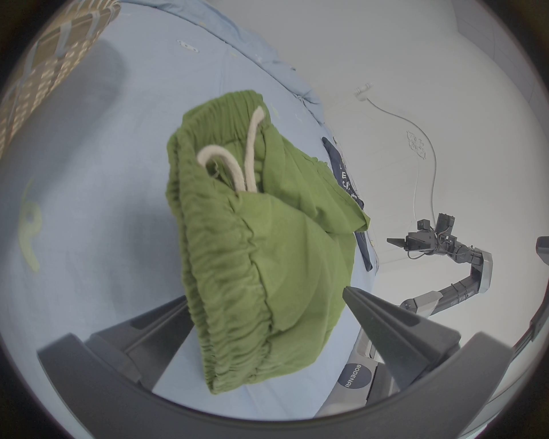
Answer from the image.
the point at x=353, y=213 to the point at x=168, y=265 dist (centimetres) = 35.6
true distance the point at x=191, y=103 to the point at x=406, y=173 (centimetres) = 112.8
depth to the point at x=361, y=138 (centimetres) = 93.4
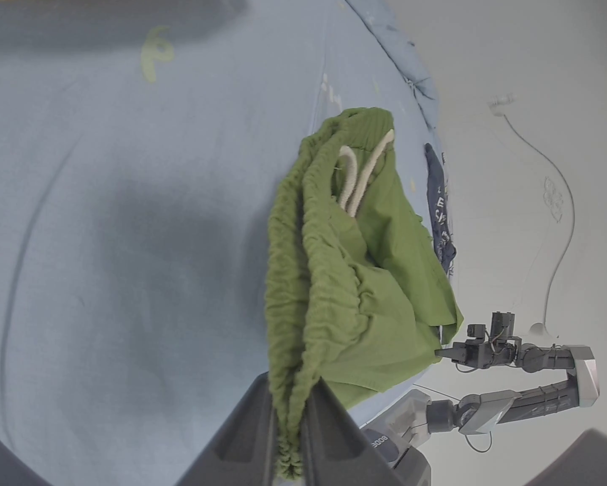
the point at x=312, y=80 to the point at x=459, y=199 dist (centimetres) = 110.8
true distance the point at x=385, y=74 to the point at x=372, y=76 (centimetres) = 14.8
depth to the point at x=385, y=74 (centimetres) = 47.6
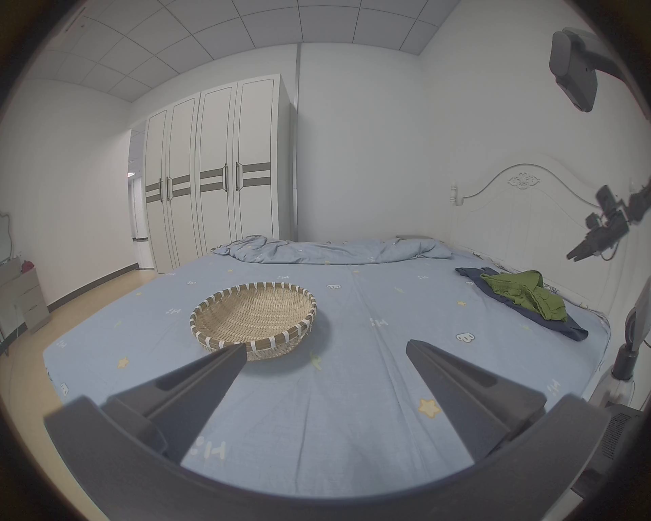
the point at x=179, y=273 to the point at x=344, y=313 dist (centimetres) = 84.5
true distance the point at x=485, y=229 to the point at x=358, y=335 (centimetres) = 127.1
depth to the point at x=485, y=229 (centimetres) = 96.7
